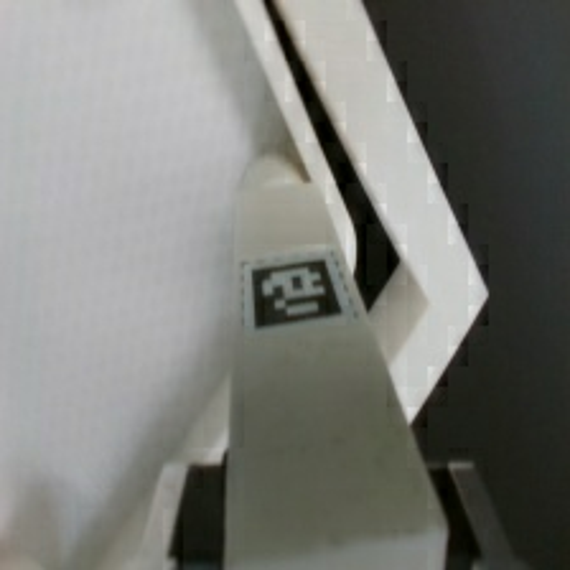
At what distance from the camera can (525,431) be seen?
0.752 ft

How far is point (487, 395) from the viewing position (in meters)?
0.219

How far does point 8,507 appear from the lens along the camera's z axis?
0.186 m

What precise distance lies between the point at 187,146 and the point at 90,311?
59 mm

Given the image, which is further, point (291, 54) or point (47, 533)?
point (47, 533)

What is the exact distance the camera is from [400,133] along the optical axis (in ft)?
0.498

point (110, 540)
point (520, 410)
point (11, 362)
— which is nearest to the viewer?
point (11, 362)

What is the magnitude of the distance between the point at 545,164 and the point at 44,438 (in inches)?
9.70

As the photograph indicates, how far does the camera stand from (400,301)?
183 millimetres

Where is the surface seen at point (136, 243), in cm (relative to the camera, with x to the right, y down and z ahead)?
(-6.5, -0.9, 17.1)

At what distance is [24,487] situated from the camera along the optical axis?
186 millimetres

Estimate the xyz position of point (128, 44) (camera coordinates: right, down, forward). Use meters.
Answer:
(-0.061, -0.051, 0.154)

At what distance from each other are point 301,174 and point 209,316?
0.055 meters

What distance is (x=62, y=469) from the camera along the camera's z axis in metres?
0.187

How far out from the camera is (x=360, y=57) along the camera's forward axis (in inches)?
5.66

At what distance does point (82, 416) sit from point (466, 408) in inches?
7.62

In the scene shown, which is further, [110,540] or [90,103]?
[110,540]

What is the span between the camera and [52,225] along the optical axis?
0.537 ft

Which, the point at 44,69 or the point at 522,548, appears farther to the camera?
the point at 522,548

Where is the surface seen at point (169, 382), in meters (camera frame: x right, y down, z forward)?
(-0.055, 0.027, 0.186)

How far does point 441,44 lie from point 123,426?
0.173 m

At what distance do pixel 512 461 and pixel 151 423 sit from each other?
7.84 inches

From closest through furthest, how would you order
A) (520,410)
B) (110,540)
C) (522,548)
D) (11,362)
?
1. (11,362)
2. (110,540)
3. (520,410)
4. (522,548)
